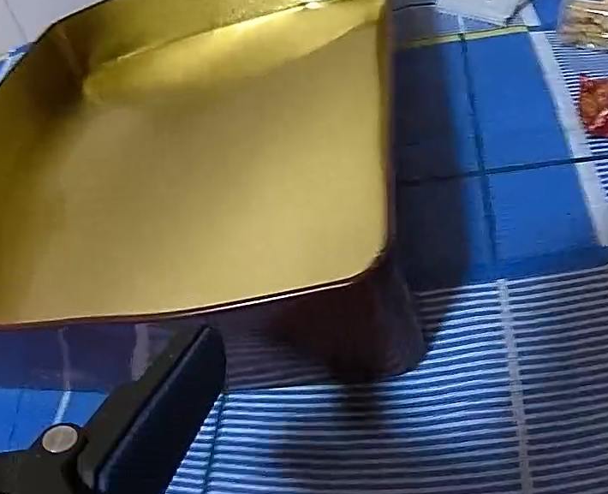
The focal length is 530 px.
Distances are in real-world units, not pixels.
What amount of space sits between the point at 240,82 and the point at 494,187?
17.5cm

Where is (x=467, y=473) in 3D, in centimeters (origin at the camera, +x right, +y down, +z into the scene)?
(4.3, 6.7, 13.7)

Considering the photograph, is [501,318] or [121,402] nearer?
[121,402]

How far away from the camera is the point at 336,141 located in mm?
242

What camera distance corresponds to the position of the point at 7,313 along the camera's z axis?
0.818ft

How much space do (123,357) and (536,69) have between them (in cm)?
22.1

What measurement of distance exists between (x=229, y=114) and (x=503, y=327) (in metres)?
0.192

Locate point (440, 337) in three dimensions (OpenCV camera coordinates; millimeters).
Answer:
(43, 30, 166)

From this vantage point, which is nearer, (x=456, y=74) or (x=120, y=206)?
(x=456, y=74)

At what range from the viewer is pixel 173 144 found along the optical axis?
286 mm

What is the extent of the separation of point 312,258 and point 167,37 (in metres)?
0.256

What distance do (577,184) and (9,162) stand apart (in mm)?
353

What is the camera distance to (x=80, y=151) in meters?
0.319

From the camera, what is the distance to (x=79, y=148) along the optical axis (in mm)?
323

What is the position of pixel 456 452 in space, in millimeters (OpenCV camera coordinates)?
(41, 62, 142)

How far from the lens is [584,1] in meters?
0.215

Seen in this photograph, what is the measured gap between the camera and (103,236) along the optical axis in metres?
0.258

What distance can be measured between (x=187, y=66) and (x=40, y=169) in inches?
4.91

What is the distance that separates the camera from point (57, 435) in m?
0.080

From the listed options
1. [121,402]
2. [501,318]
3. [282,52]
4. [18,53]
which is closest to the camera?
[121,402]

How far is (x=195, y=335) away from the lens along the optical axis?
4.38 inches

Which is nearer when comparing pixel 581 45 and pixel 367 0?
pixel 581 45

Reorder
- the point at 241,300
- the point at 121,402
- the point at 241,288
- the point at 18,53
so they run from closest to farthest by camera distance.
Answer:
the point at 121,402, the point at 241,300, the point at 241,288, the point at 18,53
